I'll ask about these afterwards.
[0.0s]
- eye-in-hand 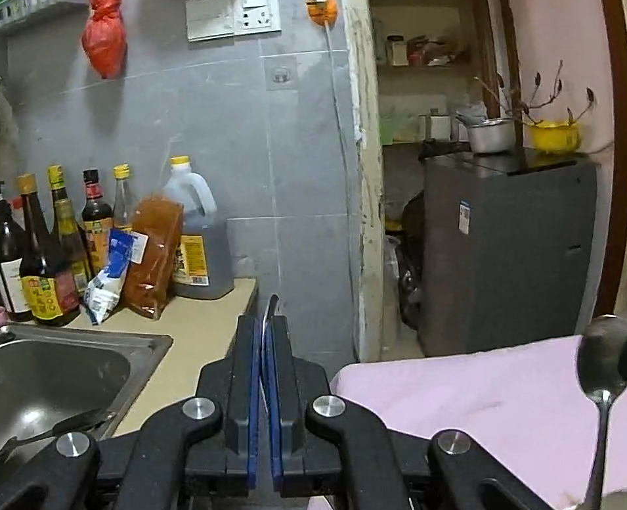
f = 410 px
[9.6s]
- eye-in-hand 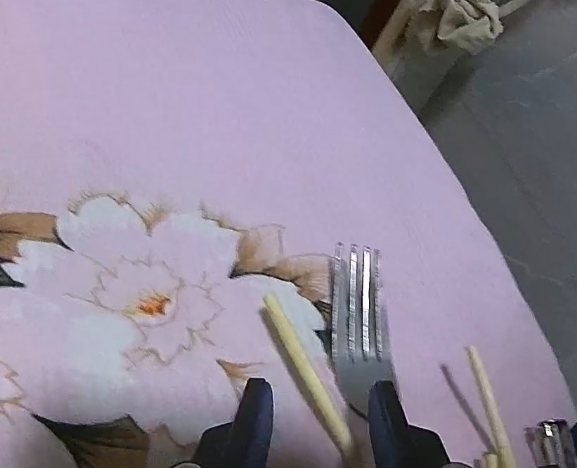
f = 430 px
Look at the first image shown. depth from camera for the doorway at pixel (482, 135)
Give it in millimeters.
1354mm
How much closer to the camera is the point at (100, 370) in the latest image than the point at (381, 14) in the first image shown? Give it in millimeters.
1681mm
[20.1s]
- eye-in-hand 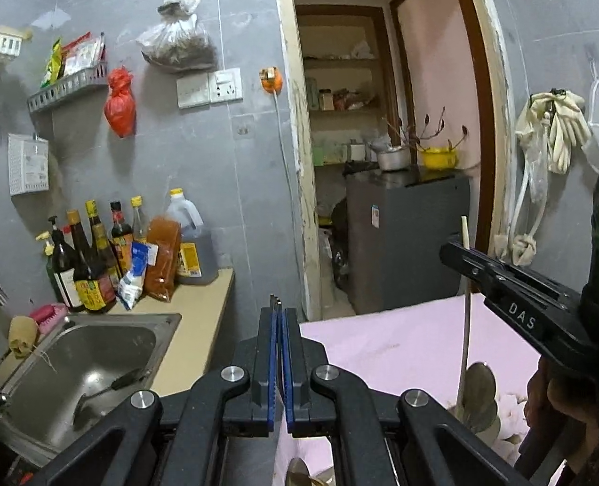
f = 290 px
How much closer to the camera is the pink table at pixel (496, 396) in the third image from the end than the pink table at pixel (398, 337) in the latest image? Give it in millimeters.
68mm
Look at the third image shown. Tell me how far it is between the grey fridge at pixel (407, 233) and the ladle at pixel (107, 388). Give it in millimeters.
1230mm
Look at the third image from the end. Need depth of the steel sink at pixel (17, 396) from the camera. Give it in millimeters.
536mm
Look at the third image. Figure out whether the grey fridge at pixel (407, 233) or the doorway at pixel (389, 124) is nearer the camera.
The grey fridge
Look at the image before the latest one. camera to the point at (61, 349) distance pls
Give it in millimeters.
106mm
